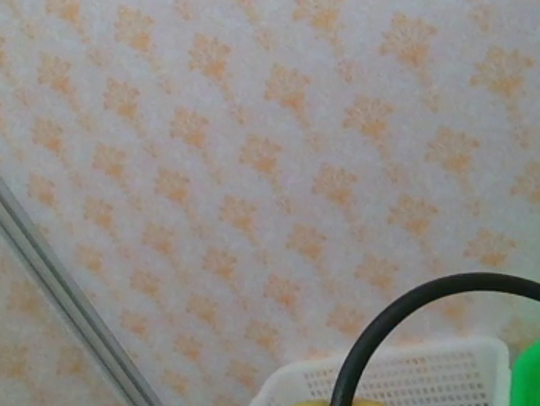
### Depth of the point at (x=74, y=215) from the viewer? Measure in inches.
around 34.0 inches

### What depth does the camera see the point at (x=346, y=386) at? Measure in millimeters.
around 87 millimeters

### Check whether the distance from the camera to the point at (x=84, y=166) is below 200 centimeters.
yes

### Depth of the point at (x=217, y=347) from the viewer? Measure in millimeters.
around 881 millimeters

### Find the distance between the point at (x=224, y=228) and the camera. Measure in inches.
around 29.9 inches

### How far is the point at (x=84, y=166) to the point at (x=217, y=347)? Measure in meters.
around 0.323 meters

